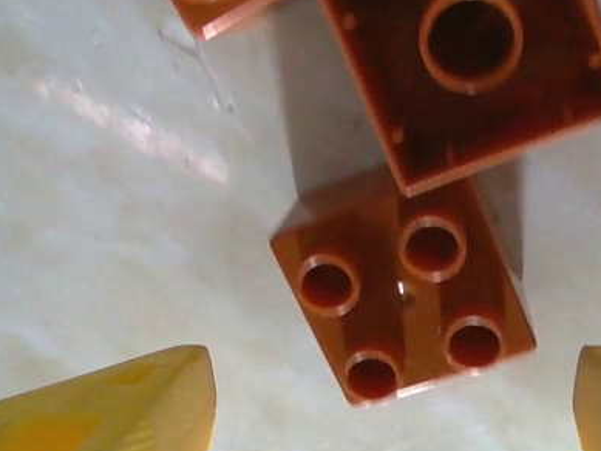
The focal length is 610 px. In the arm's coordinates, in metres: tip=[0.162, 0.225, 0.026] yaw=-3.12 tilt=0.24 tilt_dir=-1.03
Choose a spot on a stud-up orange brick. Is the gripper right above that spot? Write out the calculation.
Stud-up orange brick: at (405, 288)
Where the gripper would land: (395, 376)
Offset right in the picture ≈ 0.001 m
Offset up in the picture ≈ 0.014 m
Picture right, in the arm's axes = (cos(yaw), sin(yaw)) = (cos(-3.12), sin(-3.12)) = (-1.000, -0.022)
Picture up, in the arm's axes = (-sin(yaw), cos(yaw)) = (0.022, -1.000)
Move = offset right × picture right + offset up × picture up = 0.001 × (-1.000, -0.022) + 0.014 × (0.022, -1.000) = (-0.001, -0.014) m
Goal = tip + move = (0.162, 0.225) + (-0.001, -0.014) = (0.161, 0.211) m
Distance to move = √((-0.001)² + (-0.014)²) = 0.014 m
Lined up (within 0.02 m)? 0.014 < 0.02, so yes
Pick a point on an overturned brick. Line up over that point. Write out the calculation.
Overturned brick: at (471, 25)
Where the gripper would land: (395, 376)
Offset right in the picture ≈ 0.010 m
Offset up in the picture ≈ 0.053 m
Picture right, in the arm's axes = (cos(yaw), sin(yaw)) = (cos(-3.12), sin(-3.12)) = (-1.000, -0.022)
Picture up, in the arm's axes = (-sin(yaw), cos(yaw)) = (0.022, -1.000)
Move = offset right × picture right + offset up × picture up = 0.010 × (-1.000, -0.022) + 0.053 × (0.022, -1.000) = (-0.009, -0.053) m
Goal = tip + move = (0.162, 0.225) + (-0.009, -0.053) = (0.153, 0.172) m
Distance to move = √((-0.009)² + (-0.053)²) = 0.054 m
Lined up before the move (within 0.02 m)? 0.054 ≥ 0.02, so no
